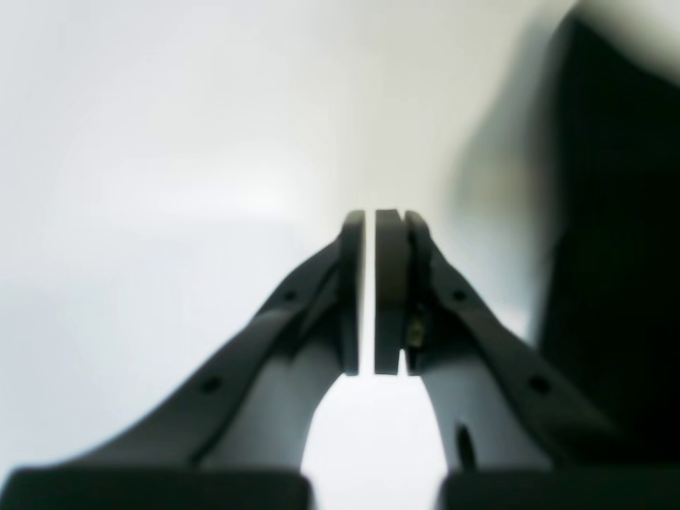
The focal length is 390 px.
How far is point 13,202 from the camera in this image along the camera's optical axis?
152 millimetres

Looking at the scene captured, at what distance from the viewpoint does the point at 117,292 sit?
144 mm

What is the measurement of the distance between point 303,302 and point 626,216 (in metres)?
0.145

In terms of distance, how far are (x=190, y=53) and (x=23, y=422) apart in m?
0.145

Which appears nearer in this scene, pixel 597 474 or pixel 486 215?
pixel 597 474

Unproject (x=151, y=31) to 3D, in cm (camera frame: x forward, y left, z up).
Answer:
(16.2, 7.4, 8.9)

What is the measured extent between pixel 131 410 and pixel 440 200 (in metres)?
0.131

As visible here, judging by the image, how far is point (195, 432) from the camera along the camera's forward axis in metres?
0.055

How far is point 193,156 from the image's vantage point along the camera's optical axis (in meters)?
0.152

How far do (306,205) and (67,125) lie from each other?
0.313 ft

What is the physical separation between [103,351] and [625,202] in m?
0.208

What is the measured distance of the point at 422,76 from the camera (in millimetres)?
154

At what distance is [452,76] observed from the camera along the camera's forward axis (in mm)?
153

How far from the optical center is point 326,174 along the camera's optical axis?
0.148m

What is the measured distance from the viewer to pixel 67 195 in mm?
151

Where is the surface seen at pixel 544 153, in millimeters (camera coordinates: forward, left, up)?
(147, -82, 41)

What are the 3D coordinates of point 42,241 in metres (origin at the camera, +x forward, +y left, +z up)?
(0.148, 0.105, 0.005)

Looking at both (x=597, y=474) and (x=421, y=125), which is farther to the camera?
(x=421, y=125)

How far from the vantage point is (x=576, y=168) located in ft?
0.484

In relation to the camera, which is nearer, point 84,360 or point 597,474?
point 597,474

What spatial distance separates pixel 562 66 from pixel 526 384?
0.497 feet
